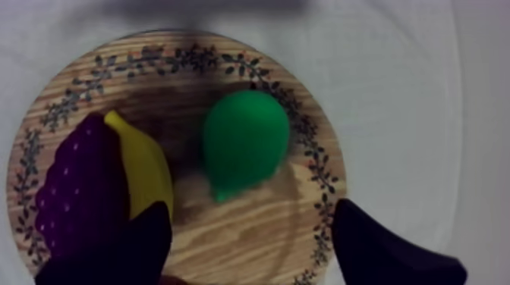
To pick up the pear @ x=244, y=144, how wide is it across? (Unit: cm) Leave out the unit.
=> 5.9
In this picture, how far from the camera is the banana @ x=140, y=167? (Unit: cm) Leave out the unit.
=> 19.0
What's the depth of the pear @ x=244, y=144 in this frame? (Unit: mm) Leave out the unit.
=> 179
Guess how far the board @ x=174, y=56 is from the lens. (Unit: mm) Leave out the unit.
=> 201
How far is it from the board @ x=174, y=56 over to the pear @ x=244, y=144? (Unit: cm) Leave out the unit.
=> 8.6
